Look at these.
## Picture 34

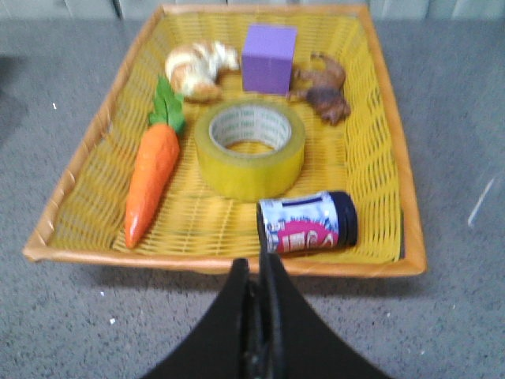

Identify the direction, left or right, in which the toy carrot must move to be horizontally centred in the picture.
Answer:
right
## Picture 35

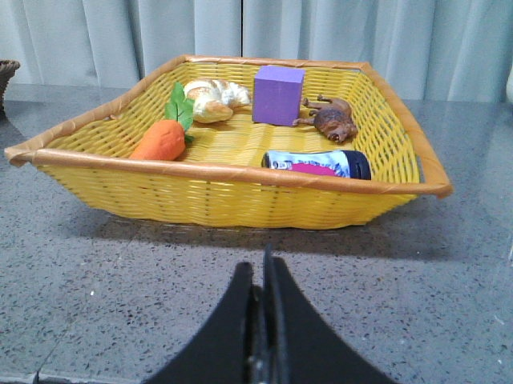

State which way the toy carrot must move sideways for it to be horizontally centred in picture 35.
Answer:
right
